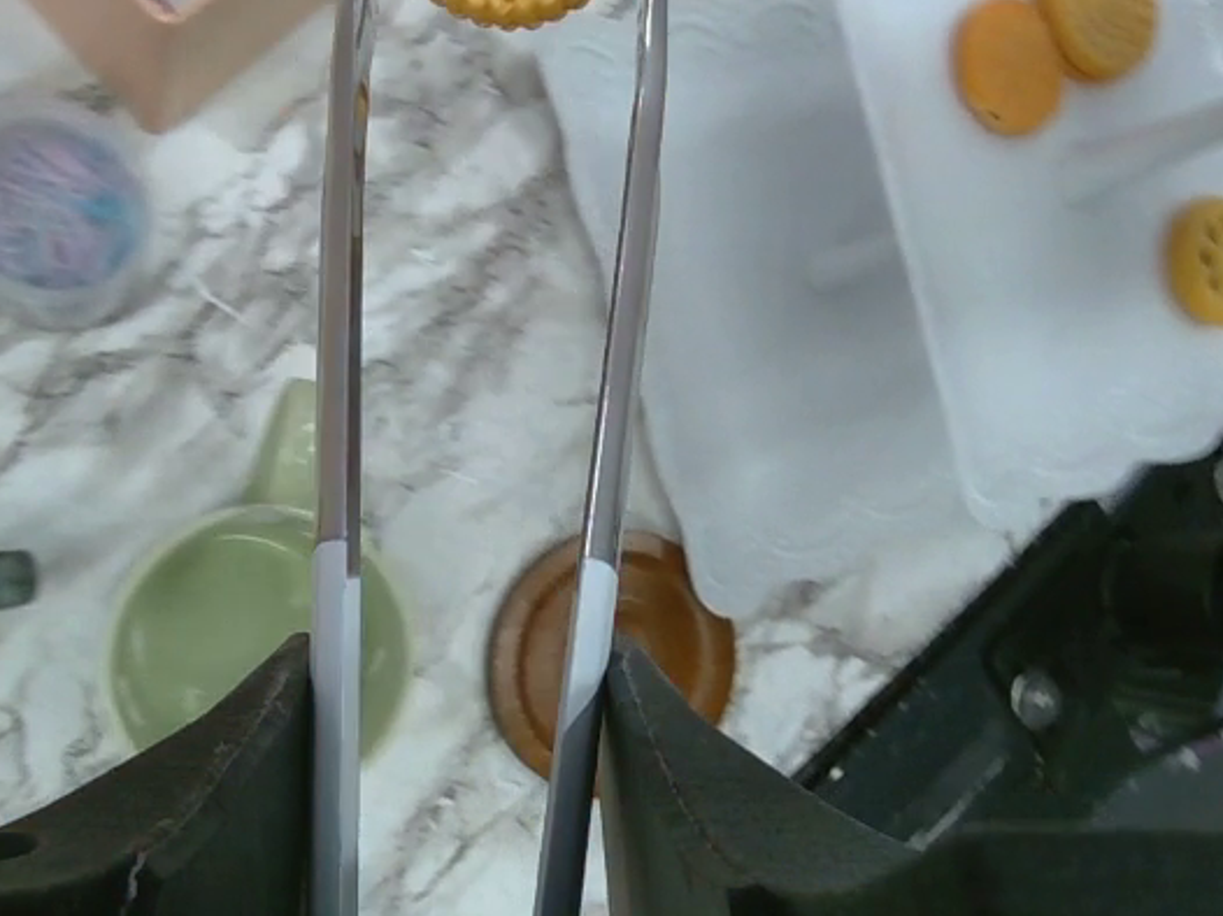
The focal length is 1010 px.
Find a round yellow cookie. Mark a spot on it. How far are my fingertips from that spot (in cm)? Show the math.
Where the fingertips would meet: at (462, 655), depth ≈ 14.9 cm
Round yellow cookie: at (1217, 238), depth ≈ 34.0 cm
Forward = object depth − fingertip depth = 34.0 − 14.9 = 19.1 cm
Right of the fingertips ≈ 24.8 cm
Down from the fingertips ≈ -11.8 cm
Distance = √(forward² + right² + down²) = √(19.1² + 24.8² + (-11.8)²) = 33.5 cm
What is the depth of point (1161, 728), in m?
0.531
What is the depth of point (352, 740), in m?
0.134
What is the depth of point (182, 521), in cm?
35.6
